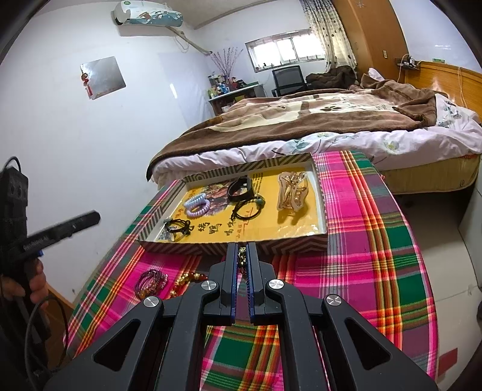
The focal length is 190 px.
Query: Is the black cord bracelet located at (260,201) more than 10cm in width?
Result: no
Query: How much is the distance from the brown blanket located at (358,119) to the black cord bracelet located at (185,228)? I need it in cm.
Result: 89.3
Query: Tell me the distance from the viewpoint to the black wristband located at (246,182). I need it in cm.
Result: 39.9
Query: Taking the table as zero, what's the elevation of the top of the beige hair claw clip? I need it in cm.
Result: 4.7
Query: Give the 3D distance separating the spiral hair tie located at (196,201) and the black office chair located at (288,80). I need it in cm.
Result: 265.7
